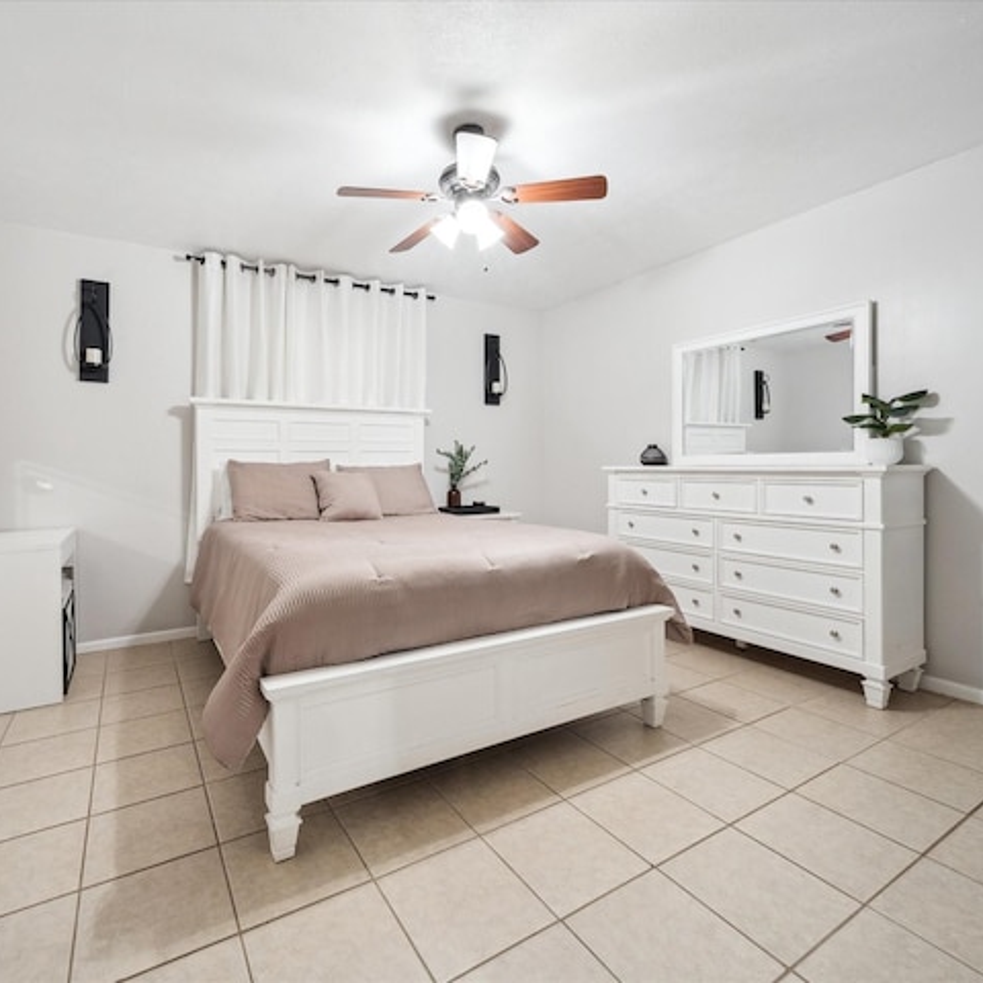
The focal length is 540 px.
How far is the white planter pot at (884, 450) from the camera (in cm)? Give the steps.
Endpoints: (863, 450), (904, 450)
Real span ≈ 19.5 cm
Span in the image = 904 − 863 = 41 px
Distance from the camera = focal length × real span / span in the image = 540 × 19.5 / 41 = 256.8 cm
